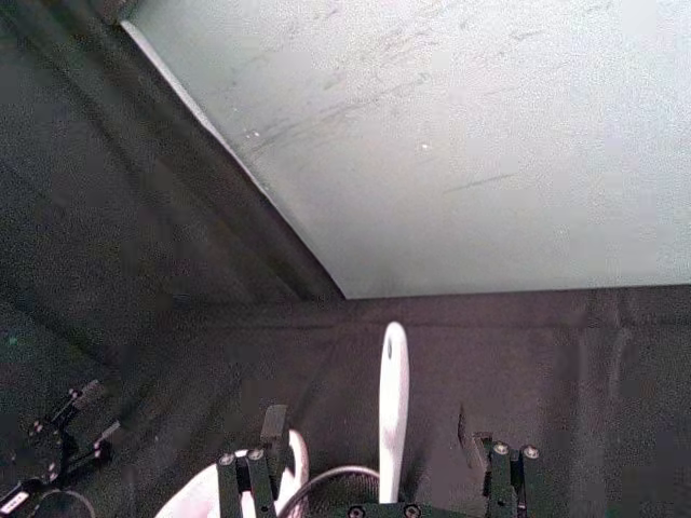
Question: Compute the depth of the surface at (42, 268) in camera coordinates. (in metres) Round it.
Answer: 0.77 metres.

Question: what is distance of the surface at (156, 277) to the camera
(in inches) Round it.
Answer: Its depth is about 36 inches.

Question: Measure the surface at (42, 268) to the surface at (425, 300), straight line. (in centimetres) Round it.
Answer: It comes to 72 centimetres.

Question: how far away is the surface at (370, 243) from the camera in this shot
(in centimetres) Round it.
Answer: Depth: 92 centimetres.

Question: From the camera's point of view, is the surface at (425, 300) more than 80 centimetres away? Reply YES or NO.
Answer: NO.

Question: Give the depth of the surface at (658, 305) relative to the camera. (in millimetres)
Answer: Looks like 308 millimetres.

